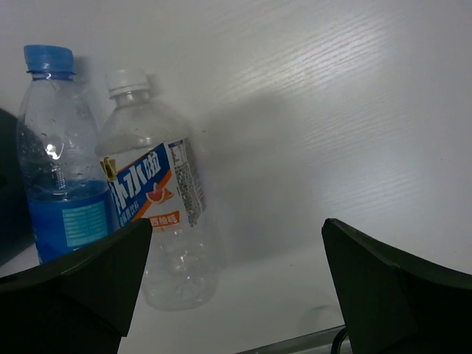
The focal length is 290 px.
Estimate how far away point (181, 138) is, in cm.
22.7
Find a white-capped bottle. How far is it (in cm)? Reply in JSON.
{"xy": [144, 151], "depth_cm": 20.4}
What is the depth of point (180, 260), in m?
0.237
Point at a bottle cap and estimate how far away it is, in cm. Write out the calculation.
Position in the image: (125, 80)
Edges: (107, 84), (146, 77)
Size in pixels = sqrt((146 - 107)^2 + (84 - 77)^2) = 40 px
Physical size: about 2.9 cm
Distance from the camera = focal length * physical size / size in pixels = 290 * 2.9 / 40 = 21.0 cm
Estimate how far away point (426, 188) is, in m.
0.255
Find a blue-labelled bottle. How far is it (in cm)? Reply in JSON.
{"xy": [72, 213], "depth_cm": 22.9}
